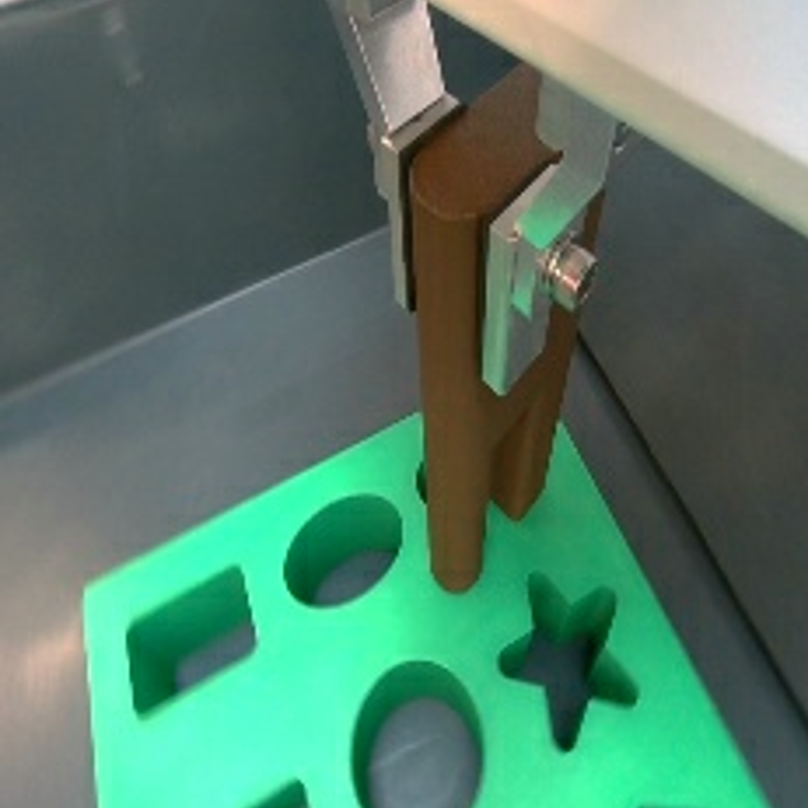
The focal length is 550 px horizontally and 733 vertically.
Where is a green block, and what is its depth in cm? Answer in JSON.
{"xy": [197, 781], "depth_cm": 21.1}
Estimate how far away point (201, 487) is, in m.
0.323
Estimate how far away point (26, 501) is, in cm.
32.2
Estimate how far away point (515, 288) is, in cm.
11.8
